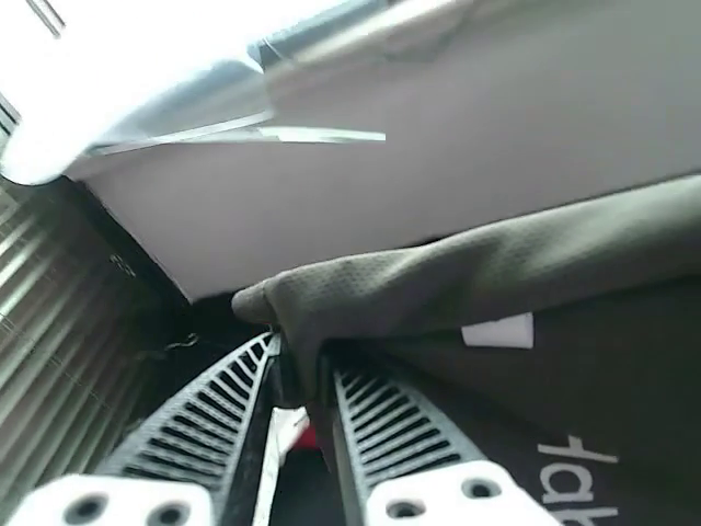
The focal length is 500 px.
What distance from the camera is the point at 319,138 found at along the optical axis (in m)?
0.656

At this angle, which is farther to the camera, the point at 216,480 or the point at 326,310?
the point at 326,310

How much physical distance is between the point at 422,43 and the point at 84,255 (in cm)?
53.3

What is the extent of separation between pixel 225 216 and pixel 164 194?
0.092 m

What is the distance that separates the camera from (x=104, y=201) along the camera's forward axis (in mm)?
752

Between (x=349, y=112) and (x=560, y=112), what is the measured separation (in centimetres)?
25.6

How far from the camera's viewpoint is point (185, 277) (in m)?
0.873

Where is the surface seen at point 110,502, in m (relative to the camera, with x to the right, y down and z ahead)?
(-0.032, 0.034, 0.070)

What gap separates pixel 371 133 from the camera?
65.1 cm

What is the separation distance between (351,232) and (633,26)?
0.435 meters

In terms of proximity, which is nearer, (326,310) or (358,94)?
(326,310)

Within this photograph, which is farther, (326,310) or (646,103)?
(646,103)

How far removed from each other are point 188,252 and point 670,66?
706mm

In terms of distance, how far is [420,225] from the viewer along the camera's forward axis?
0.751 m

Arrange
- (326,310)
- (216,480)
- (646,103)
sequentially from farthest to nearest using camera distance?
(646,103) > (326,310) > (216,480)

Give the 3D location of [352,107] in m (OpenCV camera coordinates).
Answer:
(0.018, -0.186, 0.625)

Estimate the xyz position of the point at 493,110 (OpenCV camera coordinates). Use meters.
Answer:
(0.192, -0.180, 0.615)

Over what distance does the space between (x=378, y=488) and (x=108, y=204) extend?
2.540ft

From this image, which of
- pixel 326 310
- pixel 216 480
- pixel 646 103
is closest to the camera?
pixel 216 480

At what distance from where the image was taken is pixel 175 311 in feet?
2.839

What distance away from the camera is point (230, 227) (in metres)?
0.783

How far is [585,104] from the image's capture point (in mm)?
597

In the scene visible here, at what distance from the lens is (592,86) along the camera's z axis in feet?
1.910
